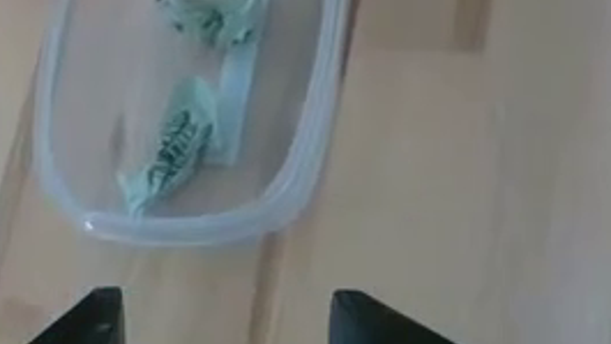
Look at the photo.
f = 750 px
i need the depth for the spot at pixel (347, 215)
Measure in meters. Format: JSON -> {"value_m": 0.249}
Find the distance between the spot at pixel (54, 266) and the camera. Measure in meters. Format: JSON -> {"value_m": 0.268}
i need the depth for the spot at pixel (524, 335)
Measure in meters. Format: JSON -> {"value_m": 0.226}
Can you tell how far the spot at pixel (104, 282) is from the camera (meters)? Format: JSON -> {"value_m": 0.261}
